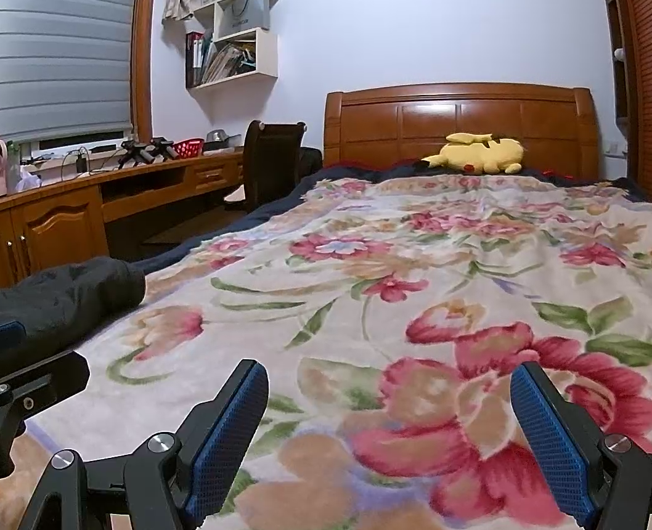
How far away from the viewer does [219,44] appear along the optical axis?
6.433 feet

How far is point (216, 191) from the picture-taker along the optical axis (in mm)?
1938

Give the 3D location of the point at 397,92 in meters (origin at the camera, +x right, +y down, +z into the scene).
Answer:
(0.334, -0.866, 1.812)

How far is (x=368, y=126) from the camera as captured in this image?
74.23 inches

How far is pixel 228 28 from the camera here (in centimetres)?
191.0

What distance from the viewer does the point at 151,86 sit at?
6.043ft

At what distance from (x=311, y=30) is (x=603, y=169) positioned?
1.72m

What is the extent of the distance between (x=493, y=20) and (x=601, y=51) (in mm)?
574

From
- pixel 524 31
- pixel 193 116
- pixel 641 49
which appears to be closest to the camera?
pixel 641 49

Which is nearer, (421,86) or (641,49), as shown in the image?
(641,49)

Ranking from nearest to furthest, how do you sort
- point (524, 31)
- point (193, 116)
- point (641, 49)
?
point (641, 49) < point (524, 31) < point (193, 116)

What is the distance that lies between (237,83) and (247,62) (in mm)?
204

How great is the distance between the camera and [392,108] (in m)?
1.83

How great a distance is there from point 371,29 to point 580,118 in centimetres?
117.0

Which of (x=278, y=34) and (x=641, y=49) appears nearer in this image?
(x=641, y=49)

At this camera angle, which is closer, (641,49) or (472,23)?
(641,49)

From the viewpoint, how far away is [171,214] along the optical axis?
1.70 metres

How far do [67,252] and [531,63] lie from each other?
2126 millimetres

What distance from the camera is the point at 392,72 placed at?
72.10 inches

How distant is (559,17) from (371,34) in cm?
99.4

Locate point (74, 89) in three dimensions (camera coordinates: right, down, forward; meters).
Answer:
(-1.231, -0.794, 1.444)

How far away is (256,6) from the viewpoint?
1802 millimetres

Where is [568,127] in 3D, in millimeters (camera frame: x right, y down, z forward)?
(1114, -654, 1504)
